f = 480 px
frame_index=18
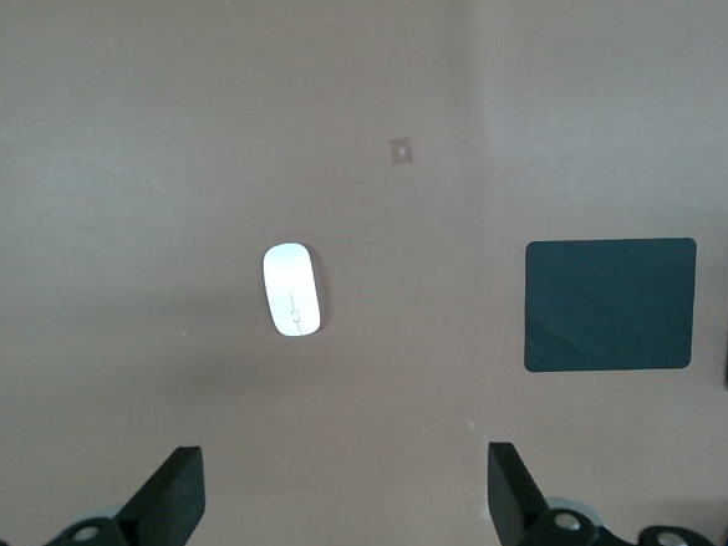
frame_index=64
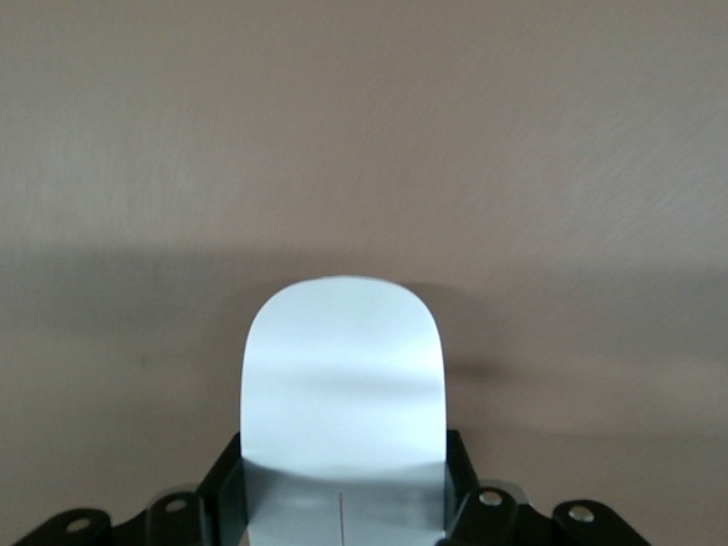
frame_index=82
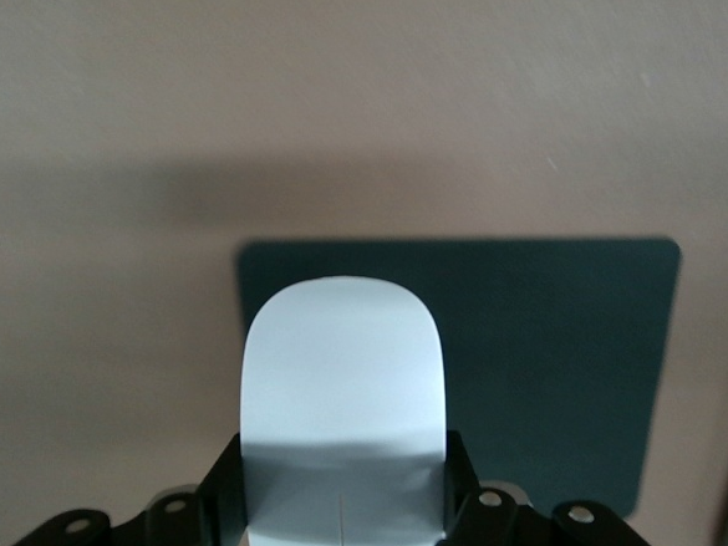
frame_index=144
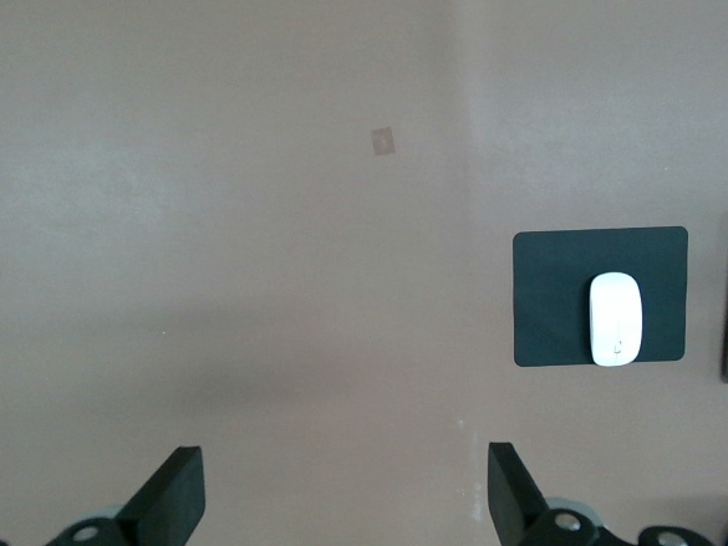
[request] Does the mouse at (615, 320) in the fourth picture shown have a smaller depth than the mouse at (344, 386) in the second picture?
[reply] No
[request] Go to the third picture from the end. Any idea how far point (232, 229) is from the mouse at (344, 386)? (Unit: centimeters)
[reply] 6.7
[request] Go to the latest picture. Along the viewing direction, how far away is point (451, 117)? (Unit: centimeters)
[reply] 54.2
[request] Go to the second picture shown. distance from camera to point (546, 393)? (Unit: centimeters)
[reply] 16.1
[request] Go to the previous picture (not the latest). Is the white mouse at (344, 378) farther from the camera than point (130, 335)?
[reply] No
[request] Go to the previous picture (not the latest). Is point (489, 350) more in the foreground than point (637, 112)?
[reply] No
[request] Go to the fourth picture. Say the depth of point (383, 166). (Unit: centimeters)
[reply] 55.1
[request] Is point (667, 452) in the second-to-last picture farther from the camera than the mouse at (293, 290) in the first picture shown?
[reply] No
